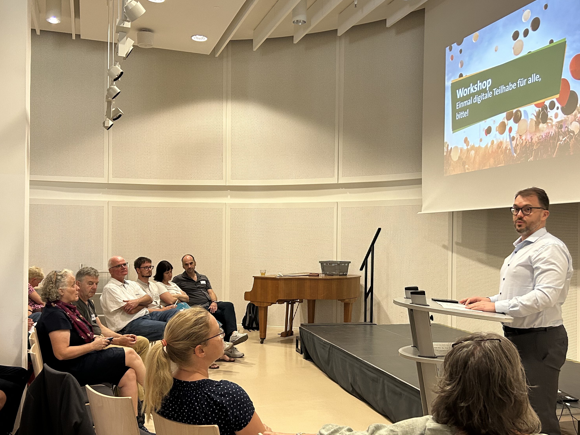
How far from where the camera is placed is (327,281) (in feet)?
24.0

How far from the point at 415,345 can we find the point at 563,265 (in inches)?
30.7

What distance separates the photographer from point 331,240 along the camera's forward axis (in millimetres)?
8447

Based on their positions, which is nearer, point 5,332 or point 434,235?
point 5,332

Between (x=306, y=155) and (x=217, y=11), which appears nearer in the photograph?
(x=217, y=11)

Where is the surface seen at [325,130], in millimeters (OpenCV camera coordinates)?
(505, -1223, 8474)

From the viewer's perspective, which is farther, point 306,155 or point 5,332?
point 306,155

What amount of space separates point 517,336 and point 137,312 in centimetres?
358

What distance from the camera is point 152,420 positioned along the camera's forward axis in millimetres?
4635

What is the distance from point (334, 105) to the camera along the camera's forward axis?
8.40 metres

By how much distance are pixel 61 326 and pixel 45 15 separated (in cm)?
554

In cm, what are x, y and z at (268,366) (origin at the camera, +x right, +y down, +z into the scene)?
(-22, 153, 613)

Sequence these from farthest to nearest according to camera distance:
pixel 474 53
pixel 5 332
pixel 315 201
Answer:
pixel 315 201
pixel 474 53
pixel 5 332

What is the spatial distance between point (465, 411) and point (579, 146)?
4101mm

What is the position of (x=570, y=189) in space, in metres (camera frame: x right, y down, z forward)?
(2.31, -0.23, 4.88)

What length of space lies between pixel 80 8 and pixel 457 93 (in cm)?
442

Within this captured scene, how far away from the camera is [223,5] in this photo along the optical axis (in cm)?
682

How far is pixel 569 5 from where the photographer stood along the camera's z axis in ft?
16.2

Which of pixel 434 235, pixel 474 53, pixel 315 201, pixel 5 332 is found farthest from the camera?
pixel 315 201

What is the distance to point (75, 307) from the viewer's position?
12.4 ft

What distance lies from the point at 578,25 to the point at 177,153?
5616 mm

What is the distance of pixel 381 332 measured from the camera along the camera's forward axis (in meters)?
6.46

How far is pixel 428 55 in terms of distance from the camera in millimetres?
7023
